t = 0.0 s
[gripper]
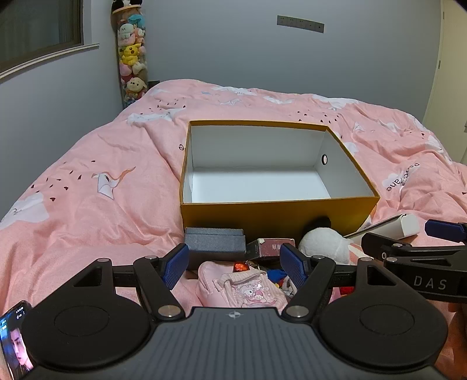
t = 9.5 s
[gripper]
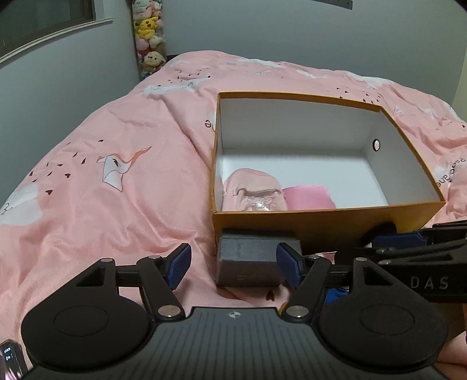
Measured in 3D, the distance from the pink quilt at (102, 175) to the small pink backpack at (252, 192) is two hundred eight millimetres.
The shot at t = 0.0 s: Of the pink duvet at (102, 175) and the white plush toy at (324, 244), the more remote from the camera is the pink duvet.
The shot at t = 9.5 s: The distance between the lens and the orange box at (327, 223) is one hundred eighty millimetres.
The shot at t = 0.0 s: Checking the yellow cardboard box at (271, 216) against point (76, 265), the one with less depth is point (76, 265).
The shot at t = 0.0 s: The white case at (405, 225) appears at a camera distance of one hundred ninety-eight millimetres.
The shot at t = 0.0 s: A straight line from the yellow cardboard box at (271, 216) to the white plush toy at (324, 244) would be seventy-five millimetres long.
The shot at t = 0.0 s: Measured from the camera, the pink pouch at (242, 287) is one hundred ninety-seven millimetres away.
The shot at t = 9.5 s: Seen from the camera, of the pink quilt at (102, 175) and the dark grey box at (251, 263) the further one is the pink quilt.
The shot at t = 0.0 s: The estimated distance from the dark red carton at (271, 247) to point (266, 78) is one thousand six hundred eighty-six millimetres.
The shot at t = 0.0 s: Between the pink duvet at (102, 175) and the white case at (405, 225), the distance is four hundred eighty-eight millimetres.
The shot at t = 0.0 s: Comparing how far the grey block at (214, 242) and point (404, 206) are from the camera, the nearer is the grey block at (214, 242).
